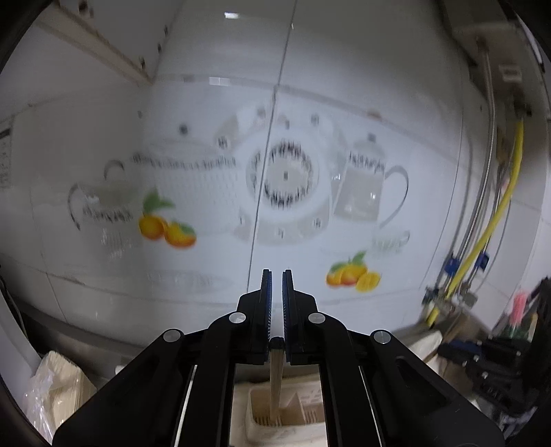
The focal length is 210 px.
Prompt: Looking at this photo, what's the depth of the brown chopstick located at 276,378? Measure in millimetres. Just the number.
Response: 97

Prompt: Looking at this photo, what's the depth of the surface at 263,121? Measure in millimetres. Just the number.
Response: 184

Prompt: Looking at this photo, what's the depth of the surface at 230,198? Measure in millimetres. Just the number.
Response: 202

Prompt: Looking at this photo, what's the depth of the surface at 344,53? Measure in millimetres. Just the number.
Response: 172

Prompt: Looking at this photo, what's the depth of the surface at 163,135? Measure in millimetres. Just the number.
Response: 167

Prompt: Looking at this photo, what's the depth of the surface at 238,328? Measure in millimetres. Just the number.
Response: 71

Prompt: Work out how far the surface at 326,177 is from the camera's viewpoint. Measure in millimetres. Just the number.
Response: 217

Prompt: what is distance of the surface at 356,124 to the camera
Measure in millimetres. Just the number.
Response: 204

